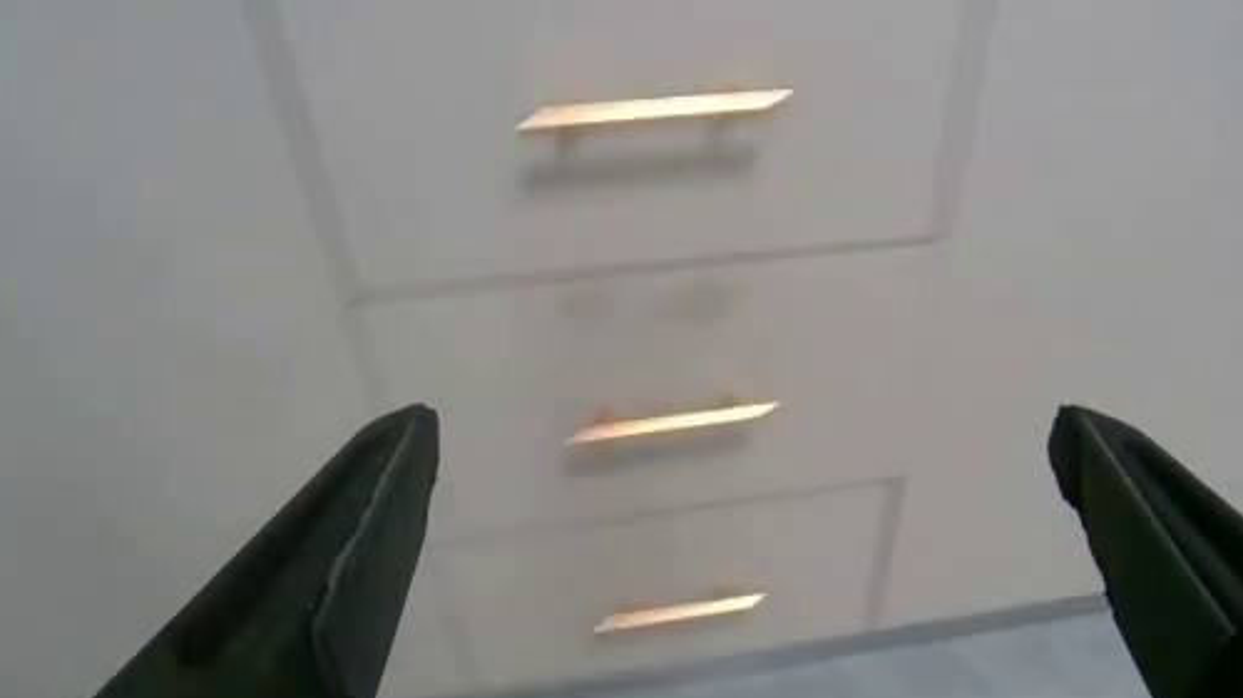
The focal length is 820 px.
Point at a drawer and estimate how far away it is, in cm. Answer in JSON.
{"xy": [476, 199], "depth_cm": 49.9}
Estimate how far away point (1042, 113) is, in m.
0.529
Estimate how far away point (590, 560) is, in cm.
71.7
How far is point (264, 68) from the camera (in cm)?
43.5
